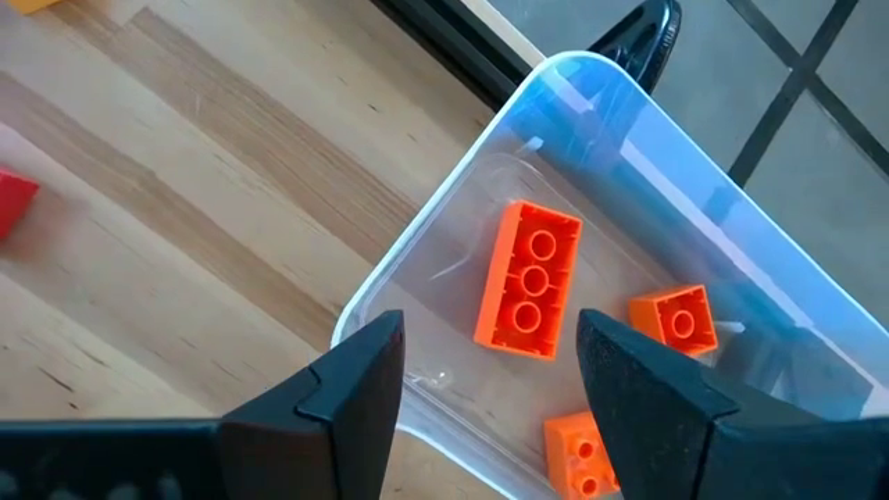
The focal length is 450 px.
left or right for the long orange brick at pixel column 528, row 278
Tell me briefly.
Right, no doubt.
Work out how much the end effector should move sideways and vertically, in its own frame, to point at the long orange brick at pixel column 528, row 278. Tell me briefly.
The gripper should go 2.3 cm right and 2.7 cm down.
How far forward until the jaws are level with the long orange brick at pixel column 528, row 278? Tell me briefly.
Estimated 9.0 cm.
